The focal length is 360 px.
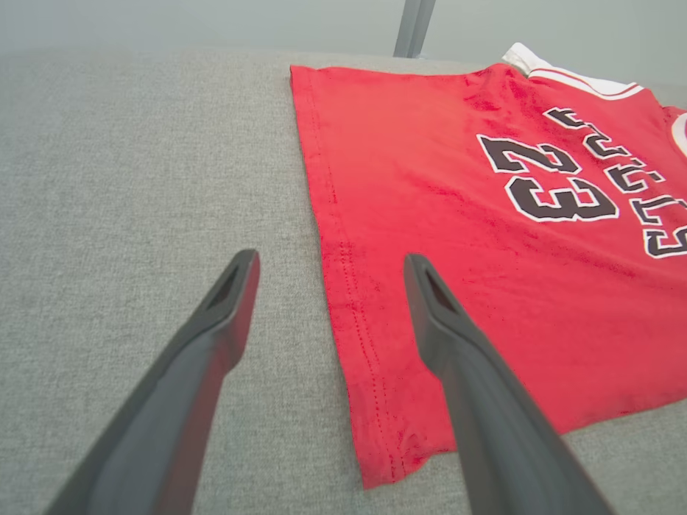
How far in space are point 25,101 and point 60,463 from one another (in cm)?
28.2

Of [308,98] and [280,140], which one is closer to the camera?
[280,140]

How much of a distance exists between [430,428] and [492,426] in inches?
4.30

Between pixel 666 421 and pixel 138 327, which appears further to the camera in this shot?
pixel 666 421

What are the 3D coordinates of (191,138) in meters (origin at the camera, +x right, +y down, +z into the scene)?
(-0.109, -0.086, 0.247)

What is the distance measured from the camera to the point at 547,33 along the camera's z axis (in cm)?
74.9

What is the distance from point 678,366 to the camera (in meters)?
0.199

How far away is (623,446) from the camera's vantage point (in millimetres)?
176

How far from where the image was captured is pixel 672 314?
21.6 centimetres

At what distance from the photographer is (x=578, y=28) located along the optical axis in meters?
0.752

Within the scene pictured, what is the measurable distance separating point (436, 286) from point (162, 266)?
15.1 cm

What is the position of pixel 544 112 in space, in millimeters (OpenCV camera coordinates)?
(172, -125, 312)

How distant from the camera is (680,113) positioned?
368mm

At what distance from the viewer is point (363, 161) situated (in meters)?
0.252

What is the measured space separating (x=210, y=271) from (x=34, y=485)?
111 mm

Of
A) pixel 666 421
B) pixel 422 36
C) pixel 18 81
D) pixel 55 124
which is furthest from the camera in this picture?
pixel 422 36

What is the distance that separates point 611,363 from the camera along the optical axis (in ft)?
0.635

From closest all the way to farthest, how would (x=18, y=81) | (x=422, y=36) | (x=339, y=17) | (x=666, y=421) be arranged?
(x=666, y=421)
(x=18, y=81)
(x=339, y=17)
(x=422, y=36)

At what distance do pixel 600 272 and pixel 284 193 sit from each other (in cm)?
19.9

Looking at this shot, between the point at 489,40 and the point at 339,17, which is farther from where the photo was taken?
the point at 489,40

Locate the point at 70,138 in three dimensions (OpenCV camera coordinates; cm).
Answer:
(-19.2, -8.4, 23.4)

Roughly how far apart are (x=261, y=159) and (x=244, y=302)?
17.9 cm

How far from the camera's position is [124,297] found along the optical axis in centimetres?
17.2
